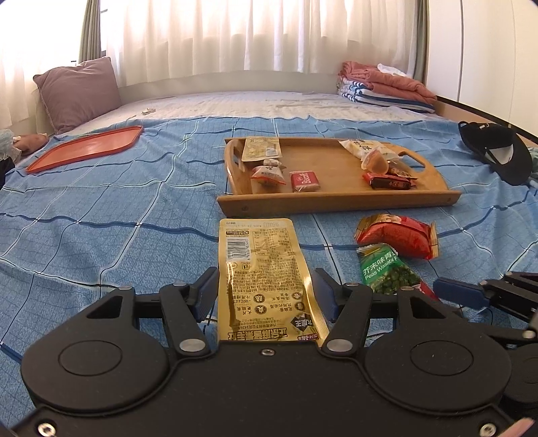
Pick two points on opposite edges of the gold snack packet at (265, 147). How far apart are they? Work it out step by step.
Actual span ≈ 6.8 cm
Opposite edges: (243, 149), (280, 146)
Span in pixels = √((280 - 243)² + (149 - 146)²) = 37 px
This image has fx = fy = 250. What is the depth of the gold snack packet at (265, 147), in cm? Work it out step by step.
Distance = focal length × actual span / span in pixels = 250 × 6.8 / 37 = 45.9 cm
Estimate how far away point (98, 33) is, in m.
1.085
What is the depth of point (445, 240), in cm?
25.9
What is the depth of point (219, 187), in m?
0.355
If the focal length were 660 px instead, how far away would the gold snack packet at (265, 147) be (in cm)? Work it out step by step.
Distance = focal length × actual span / span in pixels = 660 × 6.8 / 37 = 121.3 cm
